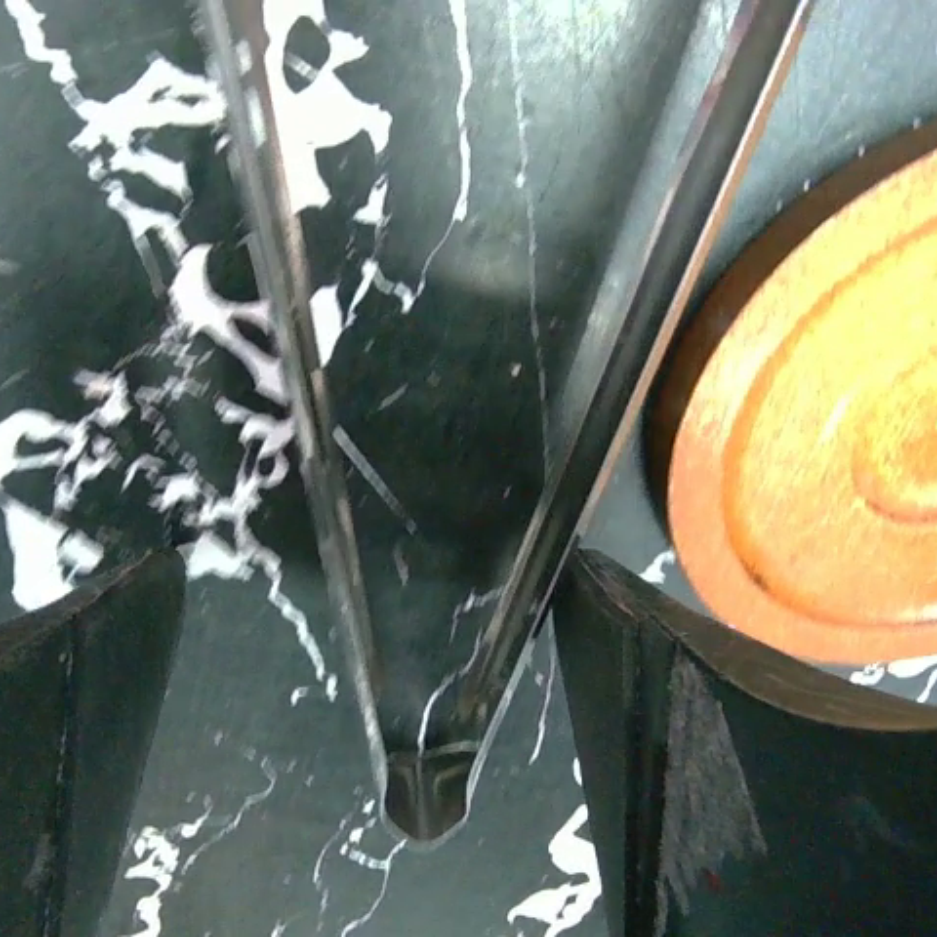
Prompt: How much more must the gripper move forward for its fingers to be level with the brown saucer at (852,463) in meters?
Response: The brown saucer is 0.006 m ahead.

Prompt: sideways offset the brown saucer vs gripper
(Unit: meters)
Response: 0.088 m right to line up with the brown saucer.

